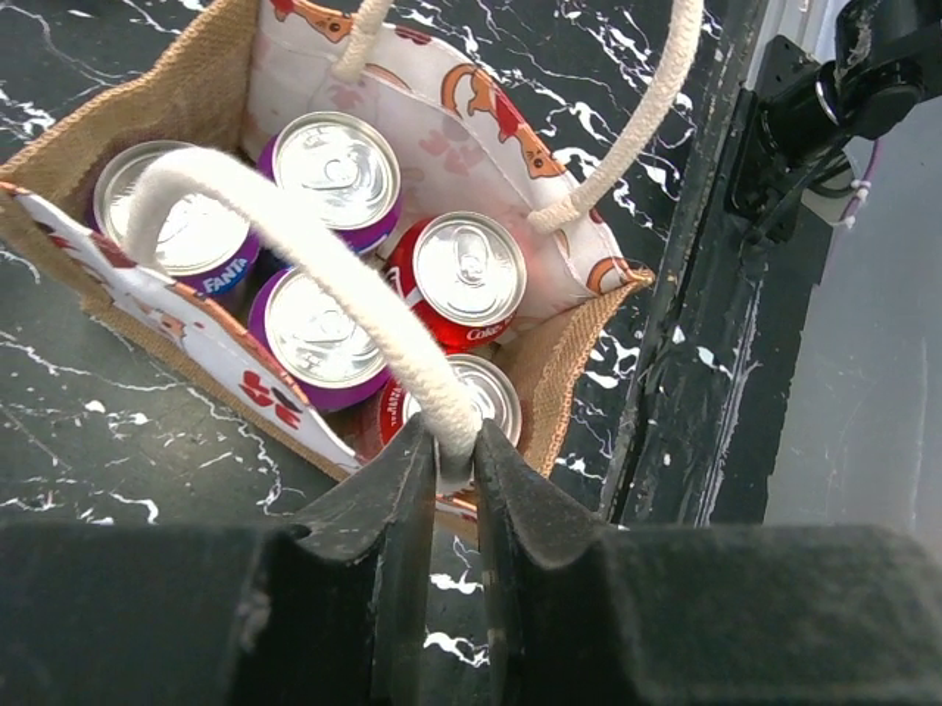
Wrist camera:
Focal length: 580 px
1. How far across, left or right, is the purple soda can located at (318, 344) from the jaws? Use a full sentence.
Relative to the jaws, the side-to-side position of the purple soda can located at (318, 344) is 0.055 meters left.
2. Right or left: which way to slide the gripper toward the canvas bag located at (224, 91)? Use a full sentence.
To bring the tool in line with the canvas bag located at (224, 91), nudge it left.
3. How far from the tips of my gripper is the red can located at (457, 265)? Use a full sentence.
Distance from the claw tips to the red can located at (457, 265) is estimated at 0.122 meters.
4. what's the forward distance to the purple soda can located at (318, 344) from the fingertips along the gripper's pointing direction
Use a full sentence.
For the fingertips to be even with the purple soda can located at (318, 344), the arm must advance 0.068 meters.
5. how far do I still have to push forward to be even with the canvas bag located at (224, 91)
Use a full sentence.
The forward distance from the fingertips along the gripper's pointing direction to the canvas bag located at (224, 91) is 0.160 meters.
